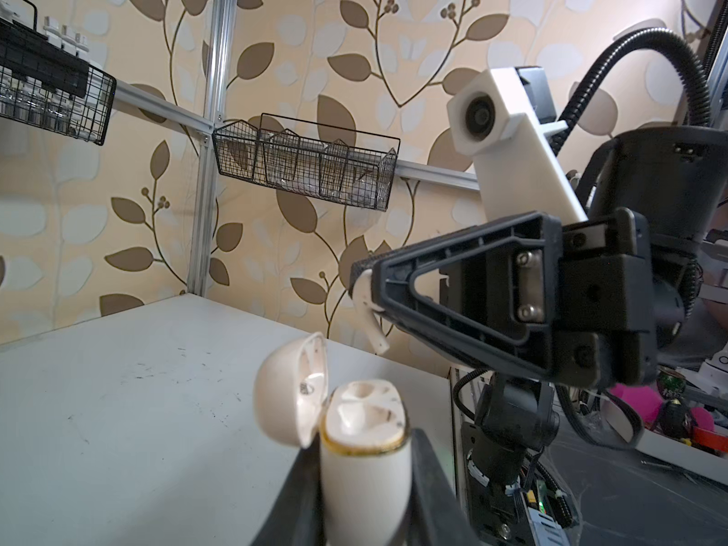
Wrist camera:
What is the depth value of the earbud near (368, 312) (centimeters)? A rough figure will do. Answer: 12 cm.
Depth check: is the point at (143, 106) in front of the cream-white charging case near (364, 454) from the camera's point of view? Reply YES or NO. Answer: NO.
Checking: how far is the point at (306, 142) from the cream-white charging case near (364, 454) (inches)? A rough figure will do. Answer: 30 in.
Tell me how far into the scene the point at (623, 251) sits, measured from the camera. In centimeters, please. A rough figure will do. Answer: 12 cm.
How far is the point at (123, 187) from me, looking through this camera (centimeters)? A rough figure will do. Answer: 63 cm.
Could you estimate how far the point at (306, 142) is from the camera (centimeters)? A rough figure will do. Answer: 73 cm.
